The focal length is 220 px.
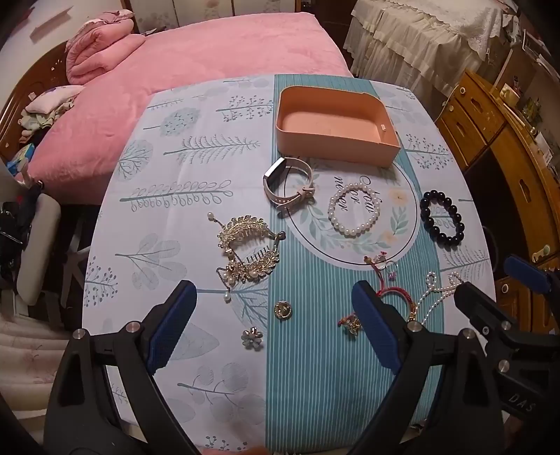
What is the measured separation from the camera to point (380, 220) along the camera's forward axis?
259 mm

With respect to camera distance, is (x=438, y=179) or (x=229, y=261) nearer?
(x=229, y=261)

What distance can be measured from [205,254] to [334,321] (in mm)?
167

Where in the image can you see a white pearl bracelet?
(353, 208)

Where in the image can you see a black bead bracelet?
[442, 219]

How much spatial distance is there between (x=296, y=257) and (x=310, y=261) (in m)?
0.02

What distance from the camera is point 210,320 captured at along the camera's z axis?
214 millimetres

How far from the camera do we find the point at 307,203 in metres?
0.27

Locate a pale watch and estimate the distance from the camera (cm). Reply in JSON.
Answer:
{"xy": [288, 186], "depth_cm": 28.2}

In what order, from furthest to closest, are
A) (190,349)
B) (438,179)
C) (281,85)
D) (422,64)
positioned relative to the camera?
1. (422,64)
2. (281,85)
3. (438,179)
4. (190,349)

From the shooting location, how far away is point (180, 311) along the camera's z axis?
0.09m

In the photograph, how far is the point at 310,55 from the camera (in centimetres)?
70.4

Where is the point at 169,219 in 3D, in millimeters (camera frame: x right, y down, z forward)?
(-142, -1, 266)

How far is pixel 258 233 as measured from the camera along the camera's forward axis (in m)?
0.25

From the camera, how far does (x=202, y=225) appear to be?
262 mm

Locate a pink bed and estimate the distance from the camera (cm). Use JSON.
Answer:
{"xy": [210, 63], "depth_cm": 70.9}

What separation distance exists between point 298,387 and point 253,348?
68 millimetres

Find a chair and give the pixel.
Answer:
(35, 245)

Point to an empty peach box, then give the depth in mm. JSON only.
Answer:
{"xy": [336, 123], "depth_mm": 333}

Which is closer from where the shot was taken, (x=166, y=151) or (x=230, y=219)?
(x=230, y=219)

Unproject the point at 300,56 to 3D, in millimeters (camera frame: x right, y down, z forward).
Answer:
(106, -673, 694)

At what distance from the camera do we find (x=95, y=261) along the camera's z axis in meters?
0.24

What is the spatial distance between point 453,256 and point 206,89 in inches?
22.18
